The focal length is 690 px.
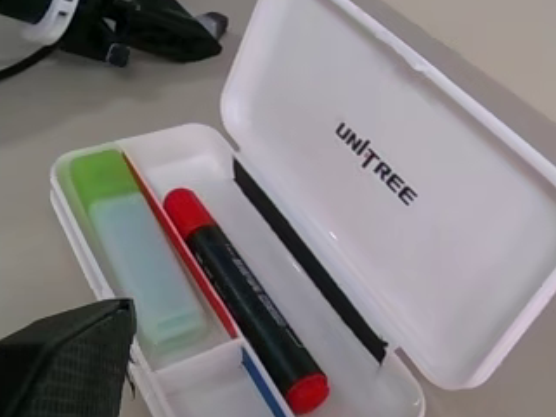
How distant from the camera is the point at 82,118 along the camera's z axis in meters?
0.392

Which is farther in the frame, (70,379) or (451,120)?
(451,120)

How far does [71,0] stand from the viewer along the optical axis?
37.7cm

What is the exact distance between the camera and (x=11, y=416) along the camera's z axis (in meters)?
0.065

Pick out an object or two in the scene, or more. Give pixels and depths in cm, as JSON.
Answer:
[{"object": "red cap", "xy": [186, 210], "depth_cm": 30.6}, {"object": "flat white plastic pencil case", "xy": [291, 296], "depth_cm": 29.1}, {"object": "short green highlighter", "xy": [135, 241], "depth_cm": 29.3}]

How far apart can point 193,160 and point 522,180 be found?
0.600ft

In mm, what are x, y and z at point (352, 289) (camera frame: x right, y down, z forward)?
(31, 34, 278)

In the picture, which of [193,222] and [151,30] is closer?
[193,222]

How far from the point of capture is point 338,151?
0.292 meters

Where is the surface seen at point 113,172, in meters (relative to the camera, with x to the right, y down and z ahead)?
(-0.075, -0.016, 0.320)

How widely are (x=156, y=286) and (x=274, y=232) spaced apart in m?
0.067

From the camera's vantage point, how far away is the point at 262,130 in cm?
33.1

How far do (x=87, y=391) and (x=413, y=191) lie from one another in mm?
191

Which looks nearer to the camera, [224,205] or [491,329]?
[491,329]

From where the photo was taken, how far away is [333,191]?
0.971 ft

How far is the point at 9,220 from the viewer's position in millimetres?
328

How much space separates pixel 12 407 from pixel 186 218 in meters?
0.237

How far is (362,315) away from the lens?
270 millimetres
